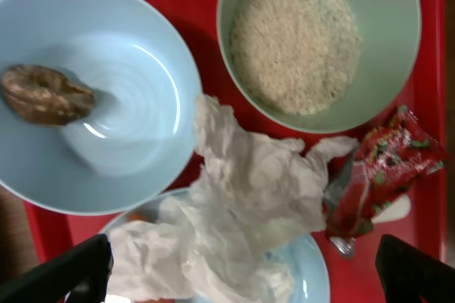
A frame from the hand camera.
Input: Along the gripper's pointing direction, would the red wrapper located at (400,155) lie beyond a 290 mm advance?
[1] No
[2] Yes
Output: 1
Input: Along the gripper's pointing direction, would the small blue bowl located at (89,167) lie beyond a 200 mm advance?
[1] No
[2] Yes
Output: 1
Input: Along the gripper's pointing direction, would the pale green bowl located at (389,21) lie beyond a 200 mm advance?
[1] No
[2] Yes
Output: 1
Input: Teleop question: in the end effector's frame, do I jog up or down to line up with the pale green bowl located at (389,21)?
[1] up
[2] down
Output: 1
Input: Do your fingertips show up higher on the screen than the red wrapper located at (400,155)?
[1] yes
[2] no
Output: 2
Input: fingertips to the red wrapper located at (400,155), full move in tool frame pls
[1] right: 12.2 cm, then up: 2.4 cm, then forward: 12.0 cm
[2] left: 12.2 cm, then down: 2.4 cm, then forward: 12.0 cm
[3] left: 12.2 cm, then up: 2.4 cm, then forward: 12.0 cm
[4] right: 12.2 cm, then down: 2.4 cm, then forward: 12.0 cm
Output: 4
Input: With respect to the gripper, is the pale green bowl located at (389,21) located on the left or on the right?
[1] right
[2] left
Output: 1
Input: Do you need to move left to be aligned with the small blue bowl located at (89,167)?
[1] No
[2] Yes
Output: 2
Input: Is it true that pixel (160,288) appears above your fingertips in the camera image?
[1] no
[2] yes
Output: 1
